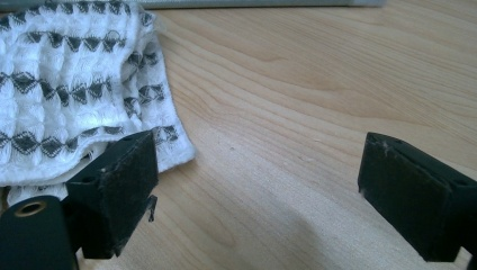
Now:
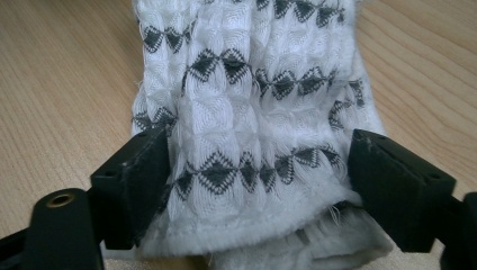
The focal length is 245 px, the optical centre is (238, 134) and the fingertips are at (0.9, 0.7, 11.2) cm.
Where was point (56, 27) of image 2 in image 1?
out of view
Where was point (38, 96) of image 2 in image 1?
out of view
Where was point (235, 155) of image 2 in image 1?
[10, 131]
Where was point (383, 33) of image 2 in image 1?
[187, 51]
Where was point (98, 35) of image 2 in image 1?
out of view
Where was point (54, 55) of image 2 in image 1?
out of view
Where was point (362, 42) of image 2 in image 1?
[171, 59]
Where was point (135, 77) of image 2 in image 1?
out of view
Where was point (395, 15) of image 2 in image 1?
[198, 38]
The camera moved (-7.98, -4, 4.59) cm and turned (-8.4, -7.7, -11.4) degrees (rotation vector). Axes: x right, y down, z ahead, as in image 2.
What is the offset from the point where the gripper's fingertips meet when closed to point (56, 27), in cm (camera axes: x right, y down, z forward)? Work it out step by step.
In image 1: out of view, so can't triangulate
Depth ≈ 13.7 cm
Right of the camera = (x - centre x) × depth / focal length = (56 - 238) × 13.7 / 245 = -10.2 cm
Down from the camera = (y - centre y) × depth / focal length = (27 - 134) × 13.7 / 245 = -6.0 cm
From the fingertips = (right, down, depth) - fingertips = (-10.2, -6.0, 13.7) - (0.9, 0.7, 11.2) = (-11.1, -6.7, 2.5) cm
Between the fingers? no
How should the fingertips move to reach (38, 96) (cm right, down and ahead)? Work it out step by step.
In image 1: out of view, so can't triangulate
Depth ≈ 11.8 cm
Right of the camera = (x - centre x) × depth / focal length = (38 - 238) × 11.8 / 245 = -9.6 cm
Down from the camera = (y - centre y) × depth / focal length = (96 - 134) × 11.8 / 245 = -1.8 cm
From the fingertips = (right, down, depth) - fingertips = (-9.6, -1.8, 11.8) - (0.9, 0.7, 11.2) = (-10.5, -2.5, 0.6) cm
Between the fingers? no
